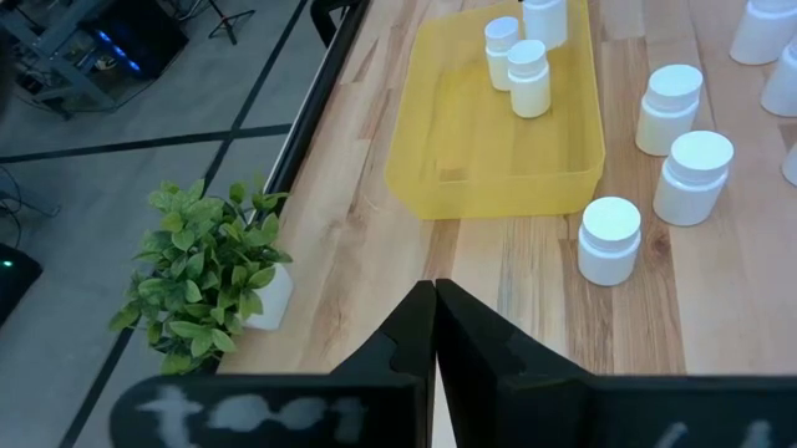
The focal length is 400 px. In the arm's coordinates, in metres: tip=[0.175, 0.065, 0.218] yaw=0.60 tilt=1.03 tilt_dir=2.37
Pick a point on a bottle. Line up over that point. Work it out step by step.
Bottle: at (670, 100)
Spot straight below the gripper: (522, 439)
Gap right in the picture ~ 0.160 m
Gap up in the picture ~ 0.215 m
Picture right, in the arm's axes = (cos(yaw), sin(yaw)) = (cos(0.60), sin(0.60)) = (0.825, 0.565)
Picture up, in the arm's axes = (-sin(yaw), cos(yaw)) = (-0.565, 0.825)
Move = gap right * picture right + gap up * picture up = 0.160 * (0.825, 0.565) + 0.215 * (-0.565, 0.825) = (0.011, 0.268) m
New position = tip + move = (0.175, 0.065) + (0.011, 0.268) = (0.186, 0.333) m
Distance to move = sqrt(0.011**2 + 0.268**2) = 0.268 m
Lined up before moving (within 0.02 m)? 0.268 >= 0.02, so no
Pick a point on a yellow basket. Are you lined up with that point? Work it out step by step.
Yellow basket: at (482, 162)
Spot straight below the gripper: (522, 439)
Gap right in the picture ~ 0.007 m (as if seen from straight overhead; perspective puts the point's pixel left of the landing spot)
Gap up in the picture ~ 0.260 m
Picture right, in the arm's axes = (cos(yaw), sin(yaw)) = (cos(0.60), sin(0.60)) = (0.825, 0.565)
Picture up, in the arm's axes = (-sin(yaw), cos(yaw)) = (-0.565, 0.825)
Move = gap right * picture right + gap up * picture up = 0.007 * (0.825, 0.565) + 0.260 * (-0.565, 0.825) = (-0.141, 0.218) m
New position = tip + move = (0.175, 0.065) + (-0.141, 0.218) = (0.034, 0.283) m
Distance to move = sqrt((-0.141)**2 + 0.218**2) = 0.260 m
Lined up (within 0.02 m)? 0.260 >= 0.02, so no
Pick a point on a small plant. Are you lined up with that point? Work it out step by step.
Small plant: at (212, 254)
Spot straight below the gripper: (522, 439)
Gap right in the picture ~ -0.208 m
Gap up in the picture ~ 0.126 m
Picture right, in the arm's axes = (cos(yaw), sin(yaw)) = (cos(0.60), sin(0.60)) = (0.825, 0.565)
Picture up, in the arm's axes = (-sin(yaw), cos(yaw)) = (-0.565, 0.825)
Move = gap right * picture right + gap up * picture up = -0.208 * (0.825, 0.565) + 0.126 * (-0.565, 0.825) = (-0.243, -0.014) m
New position = tip + move = (0.175, 0.065) + (-0.243, -0.014) = (-0.068, 0.051) m
Distance to move = sqrt((-0.243)**2 + (-0.014)**2) = 0.243 m
Lined up (within 0.02 m)? 0.243 >= 0.02, so no
